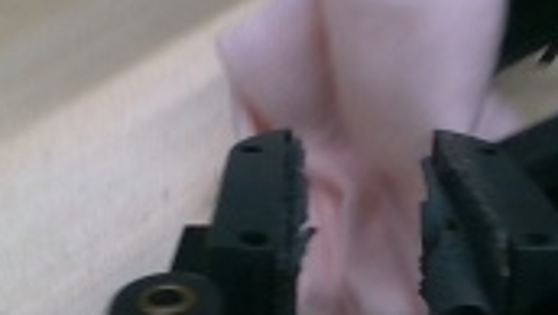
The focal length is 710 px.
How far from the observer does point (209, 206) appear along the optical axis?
14.8 centimetres

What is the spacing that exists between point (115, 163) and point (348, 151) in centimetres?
6.0

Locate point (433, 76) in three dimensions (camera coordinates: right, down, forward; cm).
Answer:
(2.1, -1.1, 9.5)

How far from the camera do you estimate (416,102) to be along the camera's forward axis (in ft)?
0.32

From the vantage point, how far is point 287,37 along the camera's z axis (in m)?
0.12

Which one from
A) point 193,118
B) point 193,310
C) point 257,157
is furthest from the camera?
point 193,118

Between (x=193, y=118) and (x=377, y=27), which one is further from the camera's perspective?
(x=193, y=118)

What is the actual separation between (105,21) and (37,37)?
16 mm

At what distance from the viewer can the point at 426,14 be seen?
0.305 feet

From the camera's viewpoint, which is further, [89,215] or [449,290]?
[89,215]

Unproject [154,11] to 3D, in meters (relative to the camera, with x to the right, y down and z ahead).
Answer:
(-0.031, -0.036, 0.174)

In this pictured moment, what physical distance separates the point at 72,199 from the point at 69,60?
0.04 metres

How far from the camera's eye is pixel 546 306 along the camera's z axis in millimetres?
69

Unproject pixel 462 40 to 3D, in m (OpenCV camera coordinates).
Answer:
(0.025, -0.016, 0.094)

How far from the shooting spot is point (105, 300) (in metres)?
0.14

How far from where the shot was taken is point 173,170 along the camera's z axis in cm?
15.2

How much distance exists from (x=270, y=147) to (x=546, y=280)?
0.124ft

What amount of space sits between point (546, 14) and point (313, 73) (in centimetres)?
6.6

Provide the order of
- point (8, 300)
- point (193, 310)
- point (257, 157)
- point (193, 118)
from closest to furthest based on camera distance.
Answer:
point (193, 310), point (257, 157), point (8, 300), point (193, 118)

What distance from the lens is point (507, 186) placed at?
3.14 inches

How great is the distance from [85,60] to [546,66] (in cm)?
11.4

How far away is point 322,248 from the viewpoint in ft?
0.39

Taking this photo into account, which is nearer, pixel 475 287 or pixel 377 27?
pixel 475 287
